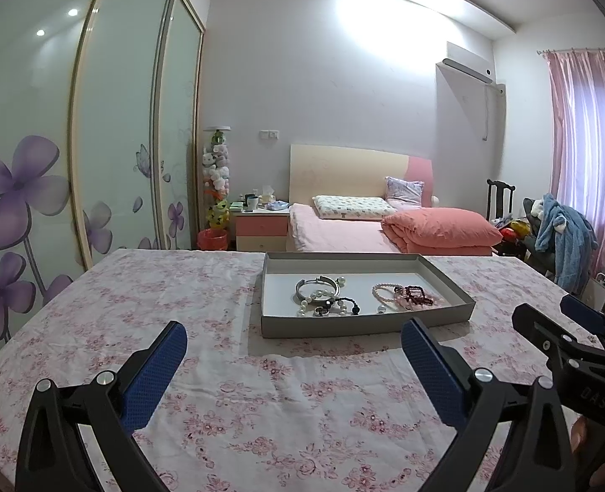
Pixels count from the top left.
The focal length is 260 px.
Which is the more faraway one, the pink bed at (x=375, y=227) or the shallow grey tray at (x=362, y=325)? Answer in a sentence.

Between the pink bed at (x=375, y=227) and the shallow grey tray at (x=362, y=325), the greater distance from the camera belongs to the pink bed.

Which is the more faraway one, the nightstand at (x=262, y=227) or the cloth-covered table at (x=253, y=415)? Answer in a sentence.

Between the nightstand at (x=262, y=227) and the cloth-covered table at (x=253, y=415), the greater distance from the camera belongs to the nightstand.

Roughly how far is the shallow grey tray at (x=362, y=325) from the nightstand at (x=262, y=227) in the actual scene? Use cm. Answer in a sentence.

The 3D distance between the shallow grey tray at (x=362, y=325) and the nightstand at (x=262, y=227) comes to 190.8 cm.

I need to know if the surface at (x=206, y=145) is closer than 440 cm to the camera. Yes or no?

Yes.

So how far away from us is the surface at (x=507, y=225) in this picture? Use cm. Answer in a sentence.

In camera coordinates, the surface at (x=507, y=225) has a depth of 199.5 cm.

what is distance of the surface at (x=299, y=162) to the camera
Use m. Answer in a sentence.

Seen from the camera, the surface at (x=299, y=162) lies at a depth of 2.292 m.

